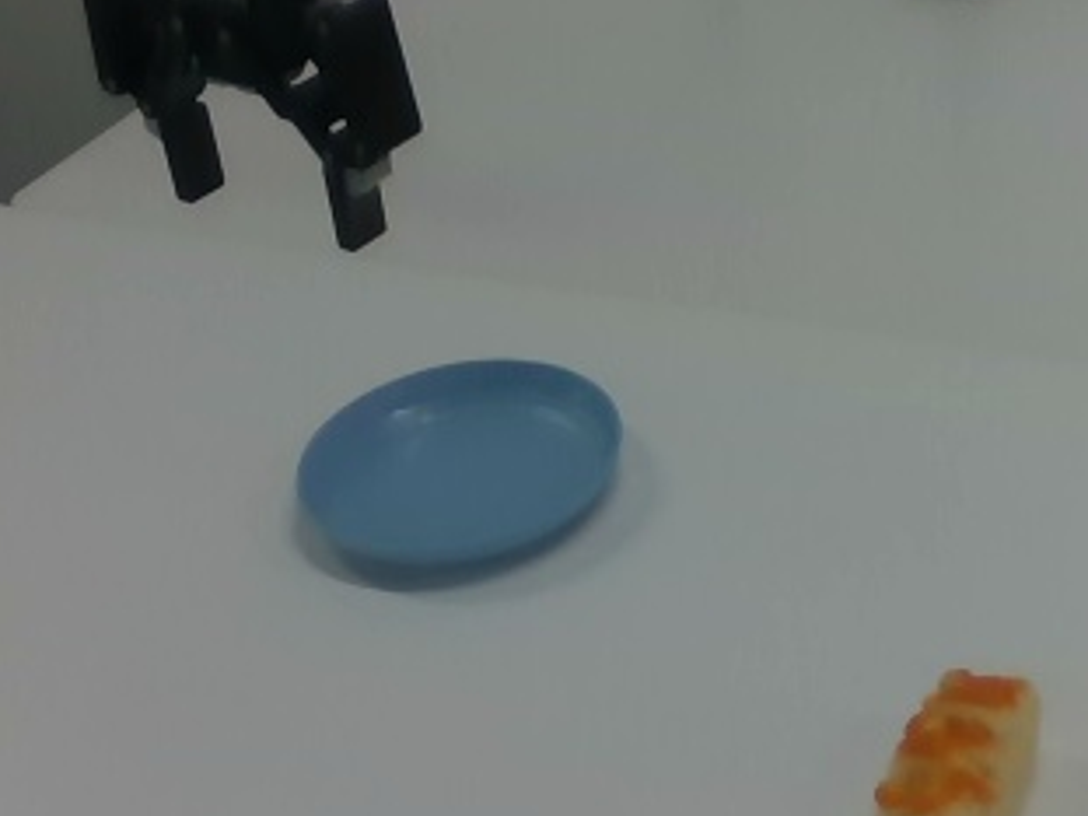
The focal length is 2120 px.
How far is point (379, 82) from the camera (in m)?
0.777
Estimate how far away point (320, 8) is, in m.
0.759
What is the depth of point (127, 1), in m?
0.832
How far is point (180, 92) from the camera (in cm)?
85.4
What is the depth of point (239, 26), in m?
0.787
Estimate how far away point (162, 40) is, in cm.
81.4
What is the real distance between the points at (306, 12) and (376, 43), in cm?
2.8
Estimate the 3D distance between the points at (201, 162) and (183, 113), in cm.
2.3
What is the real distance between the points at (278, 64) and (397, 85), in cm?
4.7
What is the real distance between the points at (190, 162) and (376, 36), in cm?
13.3
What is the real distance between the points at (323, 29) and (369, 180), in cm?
7.1
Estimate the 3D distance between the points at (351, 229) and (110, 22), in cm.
13.0
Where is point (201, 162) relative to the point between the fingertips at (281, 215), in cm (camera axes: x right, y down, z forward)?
-3.6, -2.3, 1.6
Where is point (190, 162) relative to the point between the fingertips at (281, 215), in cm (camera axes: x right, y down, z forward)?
-3.9, -2.2, 1.2
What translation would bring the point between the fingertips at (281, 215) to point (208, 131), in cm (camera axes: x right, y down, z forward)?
-3.3, -3.6, 1.5
